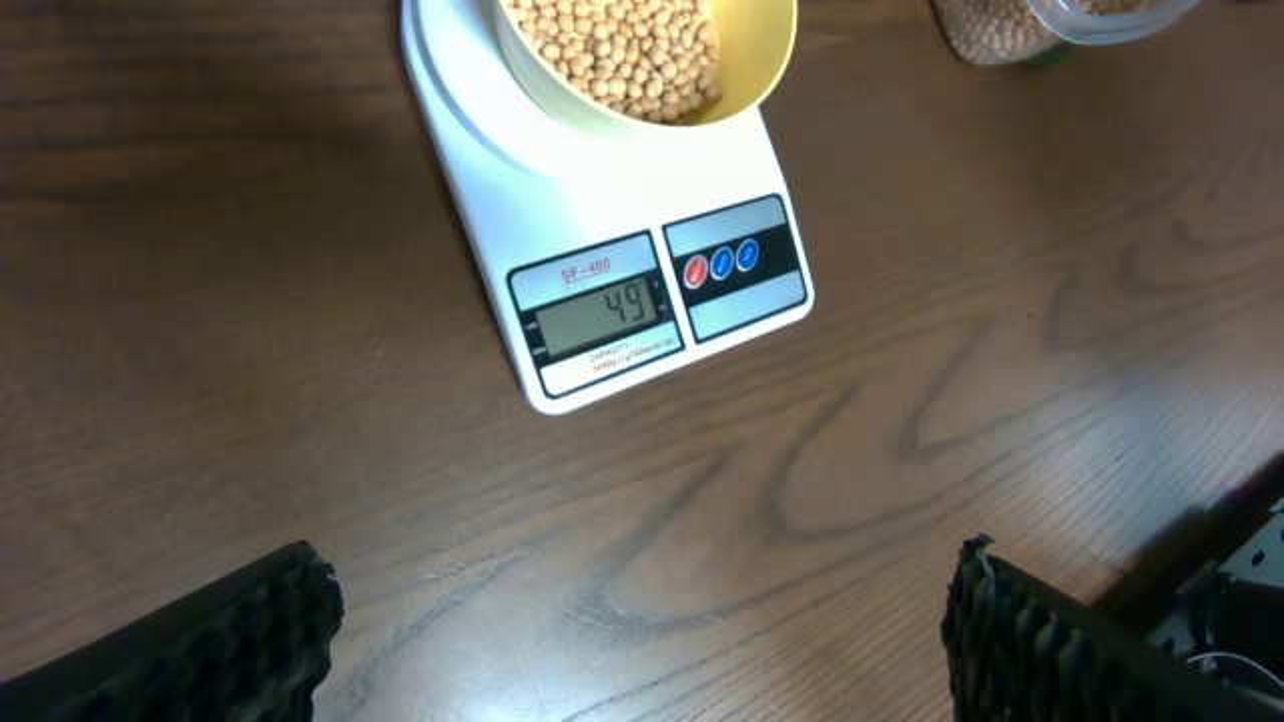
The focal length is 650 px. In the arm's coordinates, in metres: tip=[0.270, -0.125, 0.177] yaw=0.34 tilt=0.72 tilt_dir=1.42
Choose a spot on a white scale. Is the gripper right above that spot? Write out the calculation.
White scale: pixel (466, 165)
Going straight down, the gripper lands at: (468, 510)
Offset right in the image ~ -0.013 m
Offset up in the image ~ 0.137 m
Image right, in the arm's axes = (cos(yaw), sin(yaw)) = (cos(0.34), sin(0.34)) = (0.943, 0.333)
Image up, in the arm's axes = (-sin(yaw), cos(yaw)) = (-0.333, 0.943)
Move = offset right * image right + offset up * image up = -0.013 * (0.943, 0.333) + 0.137 * (-0.333, 0.943) = (-0.058, 0.125) m
Target = tip + move = (0.270, -0.125) + (-0.058, 0.125) = (0.212, 0.000) m
Distance to move = sqrt((-0.058)**2 + 0.125**2) = 0.138 m
Lined up (within 0.02 m)? 0.138 >= 0.02, so no
